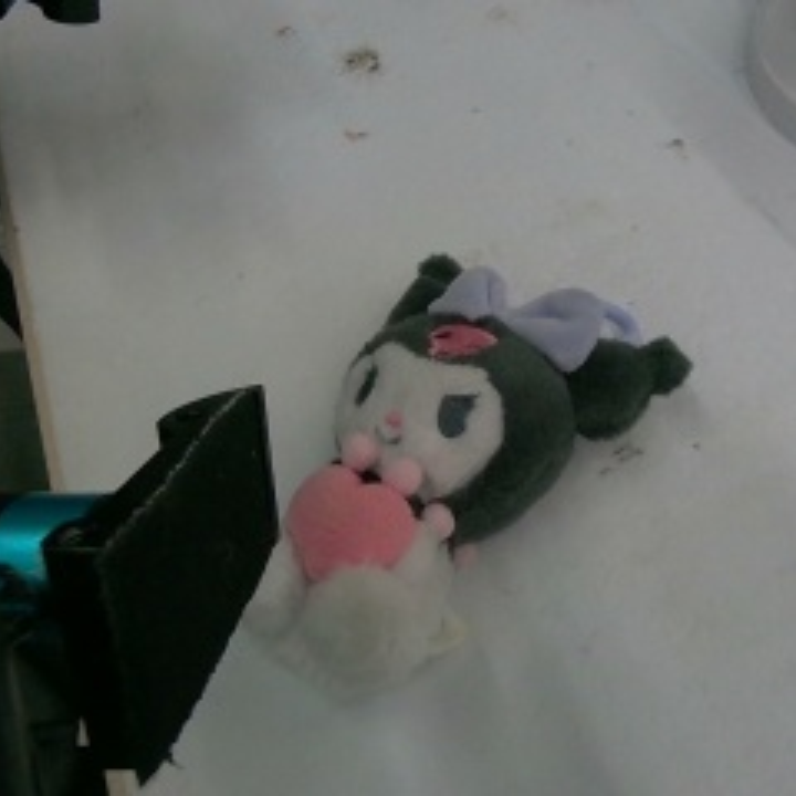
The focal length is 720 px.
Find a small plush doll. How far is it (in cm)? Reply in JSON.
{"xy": [485, 379], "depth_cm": 17.5}
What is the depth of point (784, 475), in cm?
21.1
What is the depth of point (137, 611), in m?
0.067
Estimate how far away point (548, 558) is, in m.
0.204
